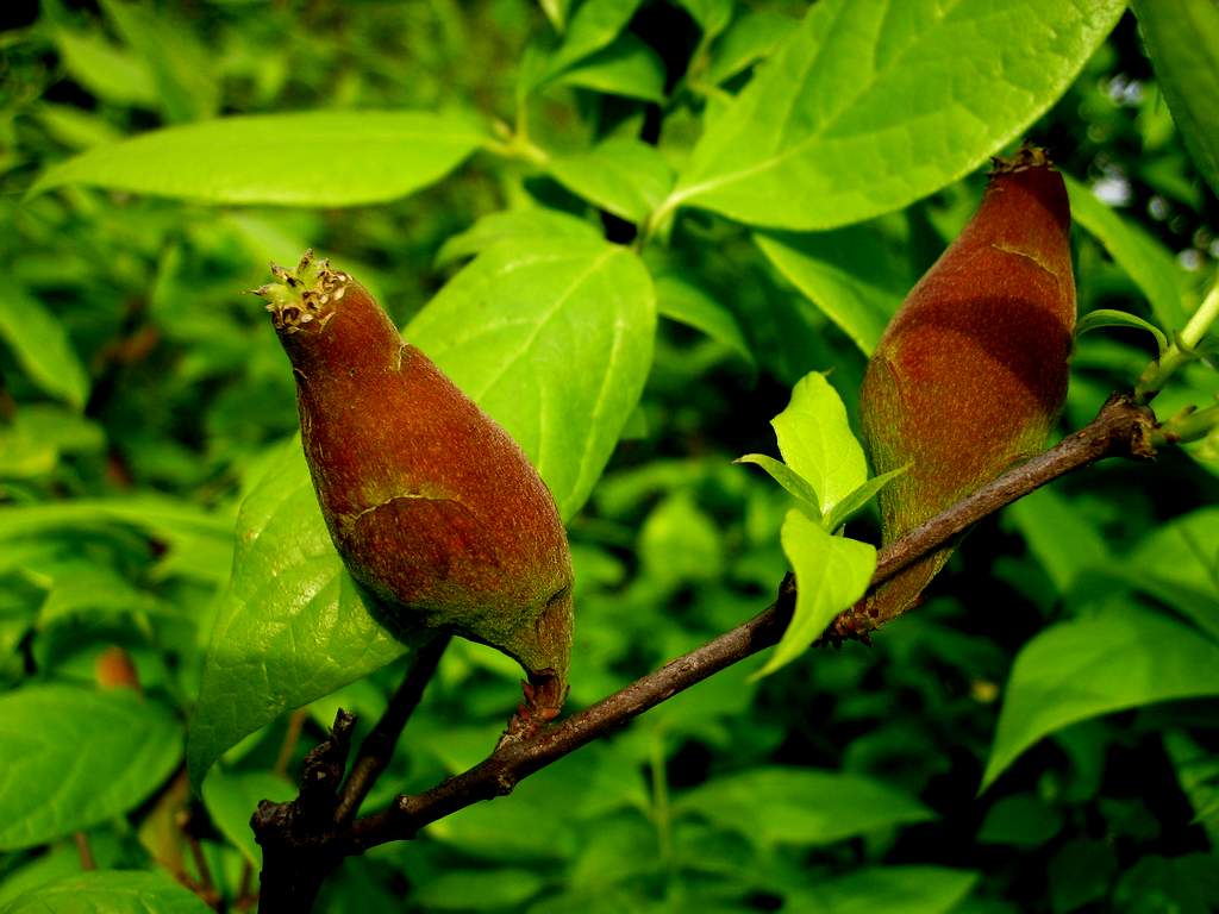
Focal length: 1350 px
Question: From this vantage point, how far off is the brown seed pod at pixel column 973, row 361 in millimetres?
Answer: 160 mm

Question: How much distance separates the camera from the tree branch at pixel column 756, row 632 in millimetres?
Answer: 149 mm

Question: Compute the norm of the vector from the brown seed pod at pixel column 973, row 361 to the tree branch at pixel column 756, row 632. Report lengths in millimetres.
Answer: 42 mm

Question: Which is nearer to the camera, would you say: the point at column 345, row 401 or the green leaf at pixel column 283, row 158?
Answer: the point at column 345, row 401

